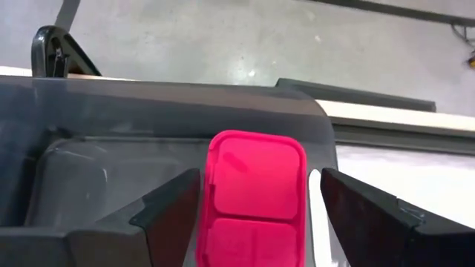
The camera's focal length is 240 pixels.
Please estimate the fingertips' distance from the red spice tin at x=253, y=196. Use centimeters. It measures 1.2 centimeters.
